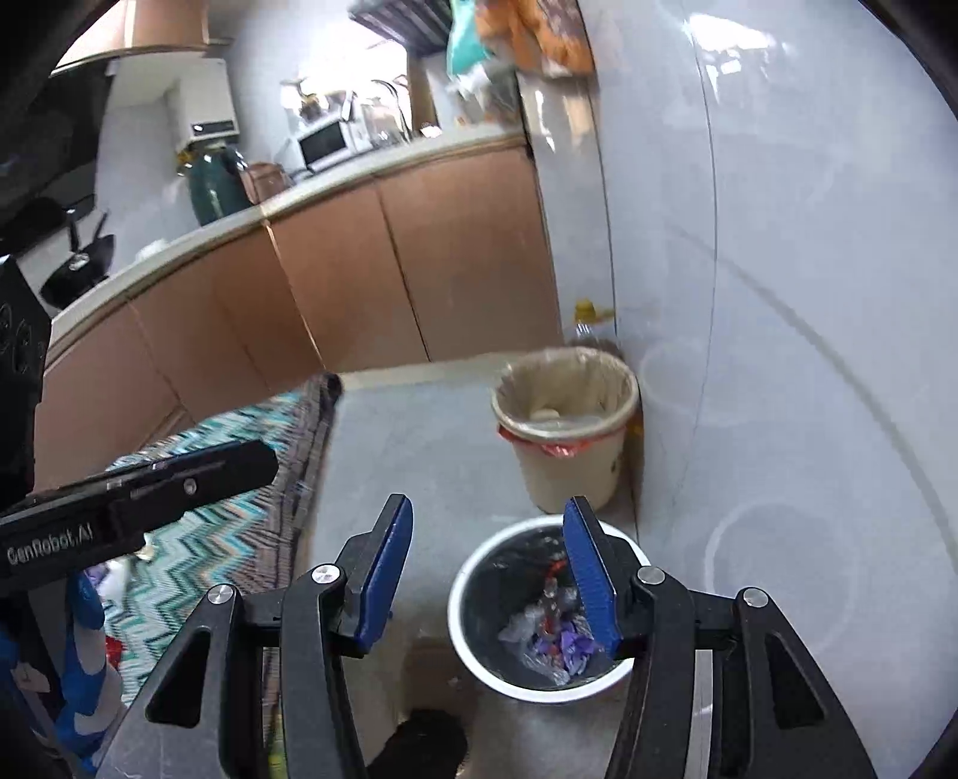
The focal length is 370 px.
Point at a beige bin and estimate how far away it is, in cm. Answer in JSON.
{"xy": [563, 407], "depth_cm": 82.3}
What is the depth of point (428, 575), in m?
0.709
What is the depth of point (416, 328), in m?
1.190
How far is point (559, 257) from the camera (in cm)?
80.7
